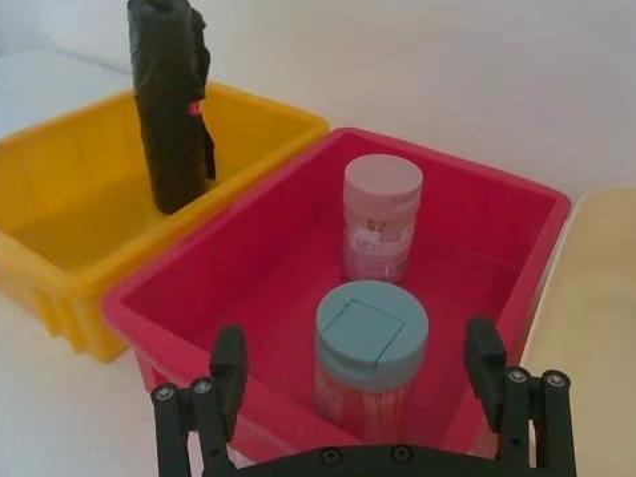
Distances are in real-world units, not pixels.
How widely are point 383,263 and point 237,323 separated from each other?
0.335ft

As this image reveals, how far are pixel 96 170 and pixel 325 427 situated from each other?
33.1 centimetres

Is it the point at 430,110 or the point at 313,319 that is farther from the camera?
the point at 430,110

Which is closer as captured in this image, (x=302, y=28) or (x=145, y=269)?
(x=145, y=269)

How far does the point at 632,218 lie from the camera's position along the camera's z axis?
347 mm

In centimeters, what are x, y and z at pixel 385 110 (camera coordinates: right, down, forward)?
(6.2, -11.8, 47.9)

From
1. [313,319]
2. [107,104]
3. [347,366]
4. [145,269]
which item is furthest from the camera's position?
[107,104]

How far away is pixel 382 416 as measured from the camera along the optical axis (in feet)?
0.779

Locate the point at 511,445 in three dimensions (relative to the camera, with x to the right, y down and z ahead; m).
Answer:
(0.047, 0.051, 0.128)

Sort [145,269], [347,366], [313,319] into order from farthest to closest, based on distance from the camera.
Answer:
[313,319], [145,269], [347,366]

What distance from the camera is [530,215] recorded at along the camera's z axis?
35.6cm

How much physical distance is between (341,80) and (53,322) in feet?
1.044

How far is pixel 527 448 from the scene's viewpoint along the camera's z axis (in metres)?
0.126

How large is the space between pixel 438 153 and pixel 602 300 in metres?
0.155

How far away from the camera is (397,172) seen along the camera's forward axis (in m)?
0.333

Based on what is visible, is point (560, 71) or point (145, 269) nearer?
point (145, 269)

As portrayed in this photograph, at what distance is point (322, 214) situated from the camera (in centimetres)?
41.4

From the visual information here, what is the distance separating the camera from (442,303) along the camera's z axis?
353 mm

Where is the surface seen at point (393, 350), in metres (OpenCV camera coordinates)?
(0.031, 0.046, 0.218)

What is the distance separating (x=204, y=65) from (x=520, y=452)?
0.325 m

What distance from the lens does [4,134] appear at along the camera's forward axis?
1.766ft

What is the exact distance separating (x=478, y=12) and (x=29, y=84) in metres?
0.532

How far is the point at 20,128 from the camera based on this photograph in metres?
0.549
